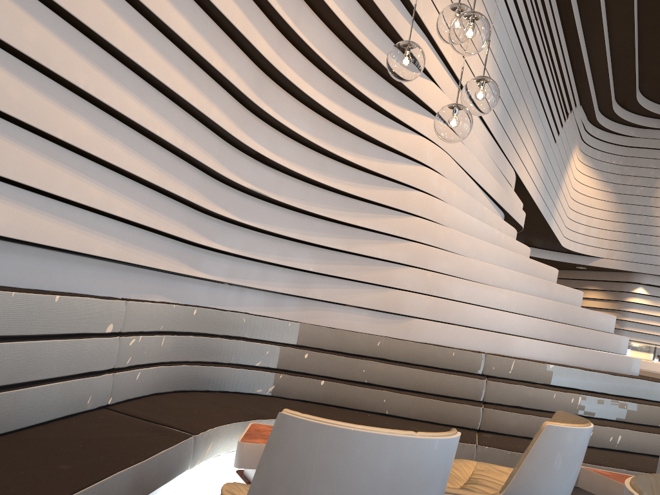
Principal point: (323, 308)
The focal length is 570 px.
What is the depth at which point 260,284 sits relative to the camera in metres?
3.75

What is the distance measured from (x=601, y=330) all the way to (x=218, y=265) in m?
3.71

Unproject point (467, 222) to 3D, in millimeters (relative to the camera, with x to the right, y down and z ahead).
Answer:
(1162, -696, 4581)

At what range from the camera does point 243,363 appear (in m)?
3.80

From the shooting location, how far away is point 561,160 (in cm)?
876

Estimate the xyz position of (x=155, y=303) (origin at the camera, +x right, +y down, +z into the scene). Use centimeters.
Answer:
(-91, -3, 307)

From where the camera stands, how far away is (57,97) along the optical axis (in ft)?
6.17

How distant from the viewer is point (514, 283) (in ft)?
15.7

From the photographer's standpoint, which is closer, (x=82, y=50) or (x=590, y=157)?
(x=82, y=50)

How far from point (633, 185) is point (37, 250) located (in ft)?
36.9

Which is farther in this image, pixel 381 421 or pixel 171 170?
pixel 381 421

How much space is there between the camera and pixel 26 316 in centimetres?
206

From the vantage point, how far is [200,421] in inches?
112

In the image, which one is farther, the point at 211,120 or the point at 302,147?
the point at 302,147

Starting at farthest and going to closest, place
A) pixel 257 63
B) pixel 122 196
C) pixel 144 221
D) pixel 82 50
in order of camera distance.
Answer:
pixel 257 63, pixel 144 221, pixel 122 196, pixel 82 50

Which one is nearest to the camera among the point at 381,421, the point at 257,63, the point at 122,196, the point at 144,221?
the point at 122,196

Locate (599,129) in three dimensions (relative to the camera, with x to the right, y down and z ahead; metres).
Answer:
(5.17, -3.35, 10.64)

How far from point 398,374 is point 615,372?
2.32 m

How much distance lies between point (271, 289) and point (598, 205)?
914 cm

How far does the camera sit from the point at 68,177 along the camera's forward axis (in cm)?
205

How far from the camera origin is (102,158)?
7.05 ft

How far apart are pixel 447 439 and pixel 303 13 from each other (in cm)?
227

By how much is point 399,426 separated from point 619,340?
9.19 feet
